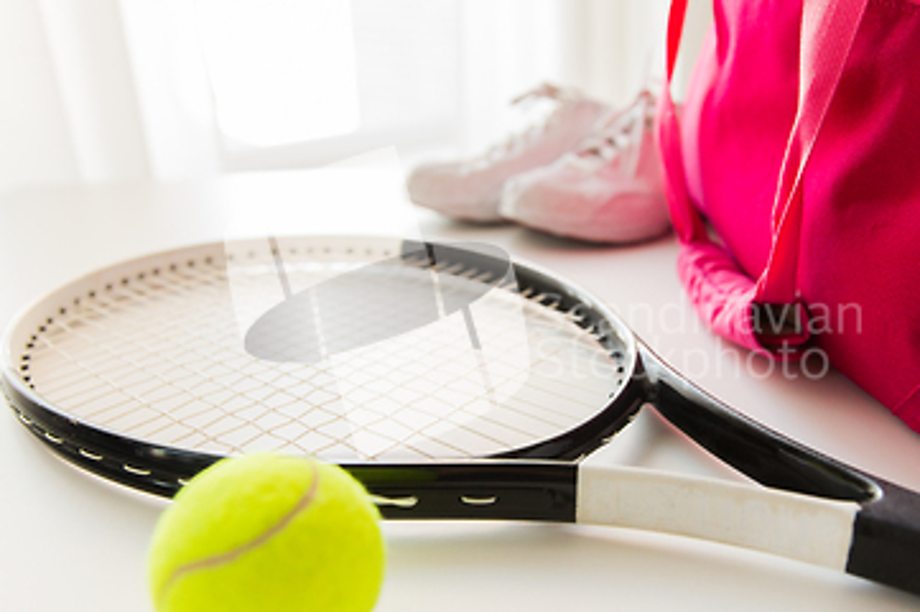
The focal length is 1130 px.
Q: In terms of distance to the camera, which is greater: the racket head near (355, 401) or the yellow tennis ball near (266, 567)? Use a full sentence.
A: As for the racket head near (355, 401) and the yellow tennis ball near (266, 567), the farther away is the racket head.
